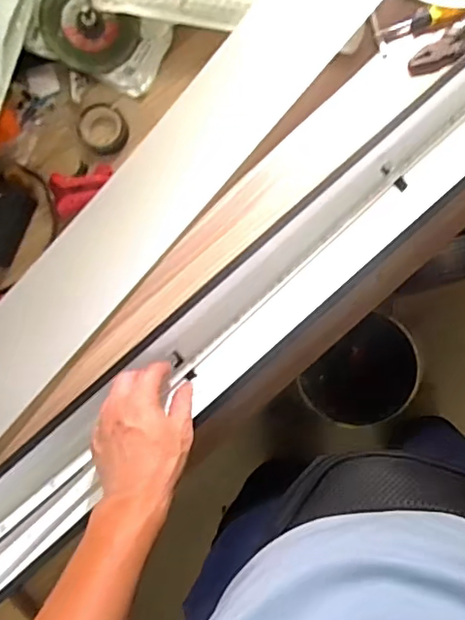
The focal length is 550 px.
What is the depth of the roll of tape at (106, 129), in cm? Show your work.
Opposite edges: (103, 102), (103, 157)
Real size ≈ 6.3 cm
Apparent size = 157 - 102 = 55 px
Distance = focal length · real size / apparent size = 550 · 6.3 / 55 = 63.0 cm
